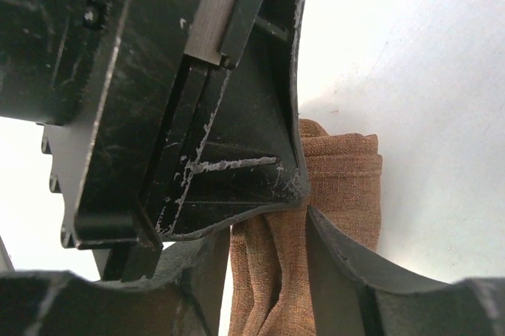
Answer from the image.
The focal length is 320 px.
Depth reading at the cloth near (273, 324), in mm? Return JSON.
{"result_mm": 168}
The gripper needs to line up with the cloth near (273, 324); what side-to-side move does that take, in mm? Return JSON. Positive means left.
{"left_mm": -3}
